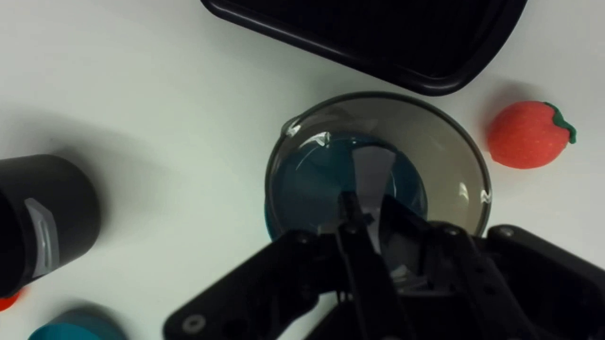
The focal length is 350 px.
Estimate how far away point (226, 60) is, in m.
0.31
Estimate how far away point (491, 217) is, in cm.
31.2
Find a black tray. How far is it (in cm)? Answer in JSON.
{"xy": [326, 50], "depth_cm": 27.4}
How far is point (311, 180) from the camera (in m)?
0.19
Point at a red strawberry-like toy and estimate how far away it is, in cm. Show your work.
Location: (527, 134)
Edges: (504, 108), (549, 163)
Size in pixels = sqrt((549 - 504)^2 + (163 - 108)^2) = 71 px
True size ≈ 5.2 cm
Distance = focal length * true size / size in pixels = 350 * 5.2 / 71 = 25.6 cm
